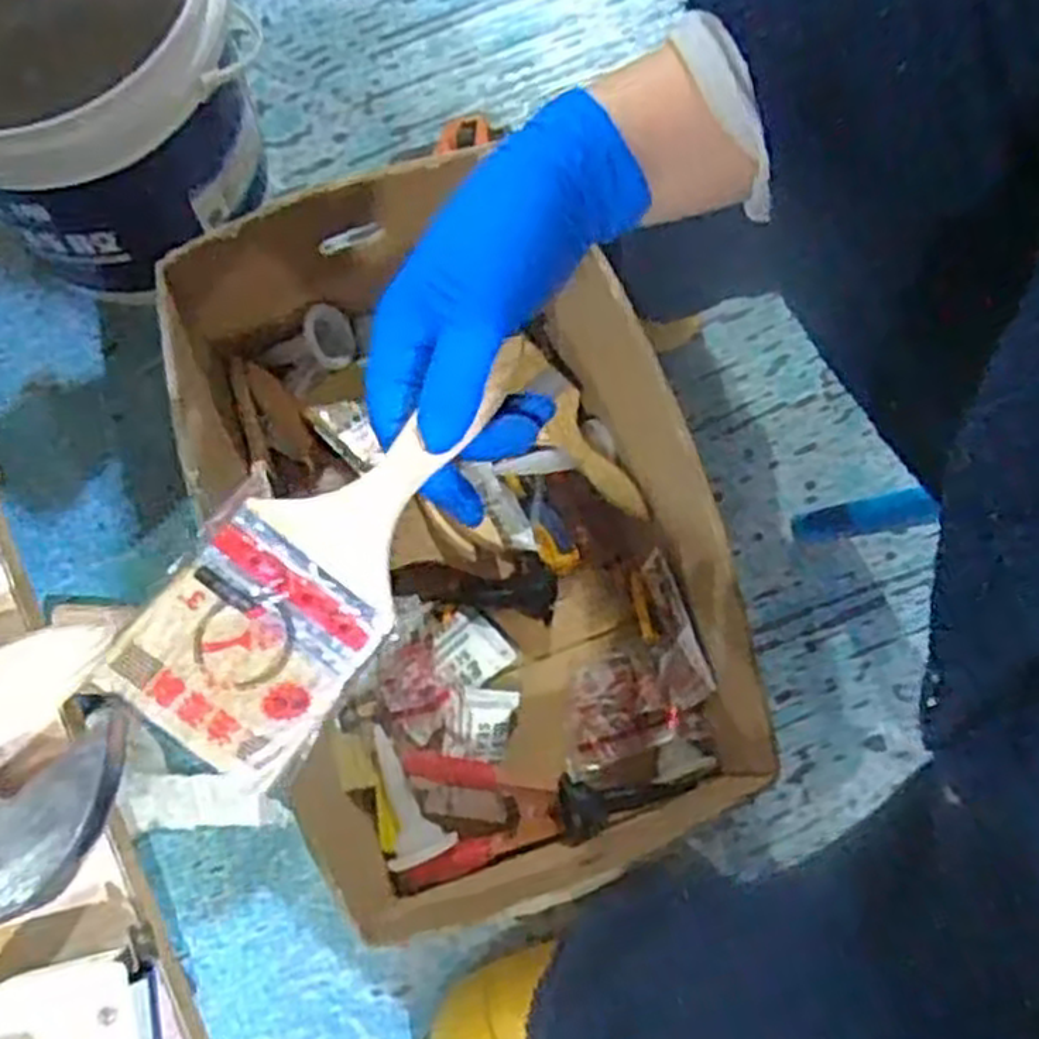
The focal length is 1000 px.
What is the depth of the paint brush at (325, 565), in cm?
35.3
